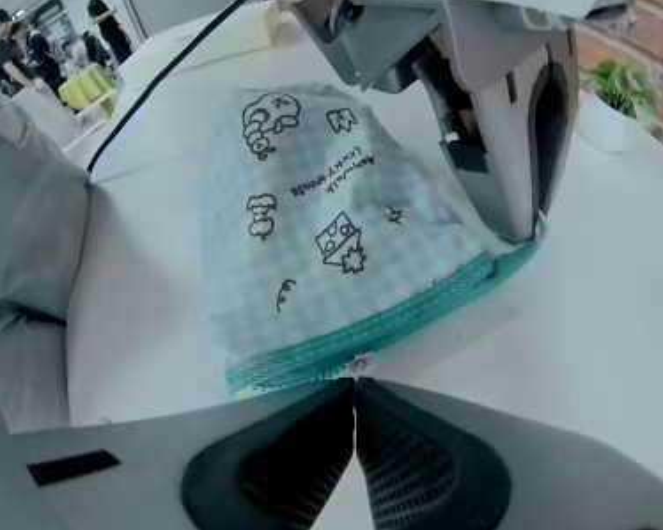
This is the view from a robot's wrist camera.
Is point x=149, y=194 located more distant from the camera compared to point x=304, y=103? Yep
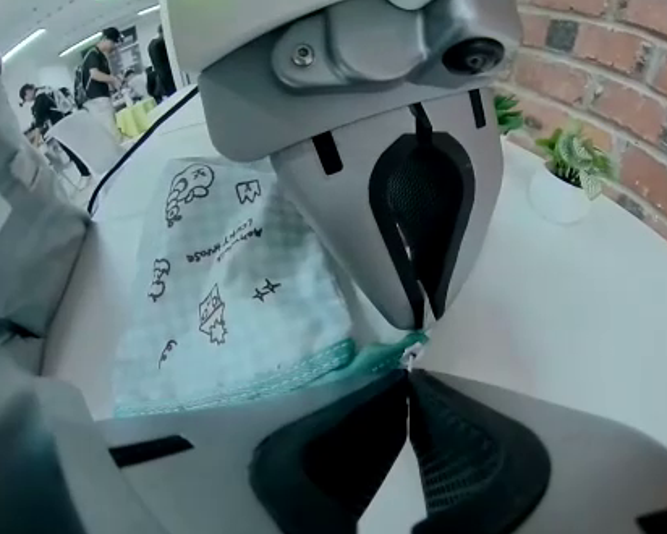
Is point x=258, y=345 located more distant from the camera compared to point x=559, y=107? Nope
